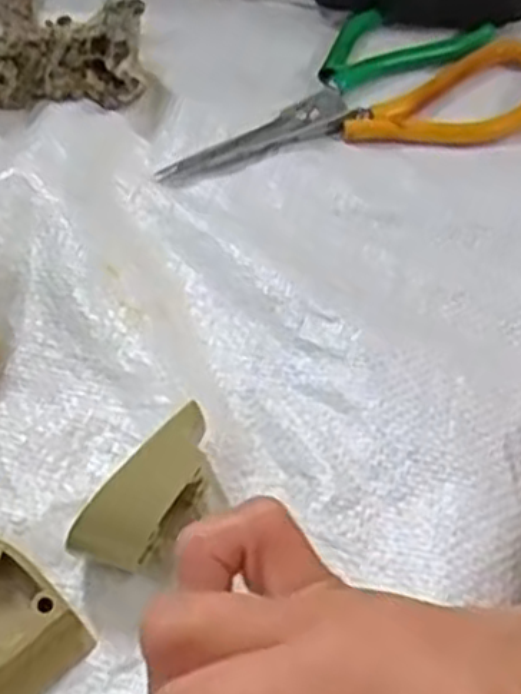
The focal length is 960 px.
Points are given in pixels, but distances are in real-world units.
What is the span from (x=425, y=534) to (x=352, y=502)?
26 millimetres

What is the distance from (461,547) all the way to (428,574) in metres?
0.01

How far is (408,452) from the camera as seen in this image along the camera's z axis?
0.33 metres

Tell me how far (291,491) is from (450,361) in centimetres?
8.0

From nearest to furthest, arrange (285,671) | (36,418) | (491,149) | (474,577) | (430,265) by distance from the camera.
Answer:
(285,671)
(474,577)
(36,418)
(430,265)
(491,149)

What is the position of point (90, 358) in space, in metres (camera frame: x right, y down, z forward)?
(-0.062, 0.004, 0.353)

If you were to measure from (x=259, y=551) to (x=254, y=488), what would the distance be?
111mm

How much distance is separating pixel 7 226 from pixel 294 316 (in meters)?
0.12

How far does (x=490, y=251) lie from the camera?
1.305 ft

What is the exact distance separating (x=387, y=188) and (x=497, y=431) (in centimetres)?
13.2

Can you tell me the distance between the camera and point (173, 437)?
11.62 inches

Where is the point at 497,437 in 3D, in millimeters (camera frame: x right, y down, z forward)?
(81, 31, 336)

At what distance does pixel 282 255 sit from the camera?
1.265 feet

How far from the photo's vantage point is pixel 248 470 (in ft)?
1.10

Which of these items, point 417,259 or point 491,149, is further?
point 491,149

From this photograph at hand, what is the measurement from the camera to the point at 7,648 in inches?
10.98

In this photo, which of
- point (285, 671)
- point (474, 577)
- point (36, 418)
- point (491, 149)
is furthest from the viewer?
point (491, 149)

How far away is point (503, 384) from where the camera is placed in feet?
1.16

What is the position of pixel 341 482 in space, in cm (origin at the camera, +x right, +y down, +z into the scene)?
(2.7, 4.5, 32.3)

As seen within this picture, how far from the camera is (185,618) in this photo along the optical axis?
0.627 ft

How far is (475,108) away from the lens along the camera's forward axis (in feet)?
1.48

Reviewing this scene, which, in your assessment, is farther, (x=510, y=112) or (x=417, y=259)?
(x=510, y=112)

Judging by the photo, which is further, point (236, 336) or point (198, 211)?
point (198, 211)
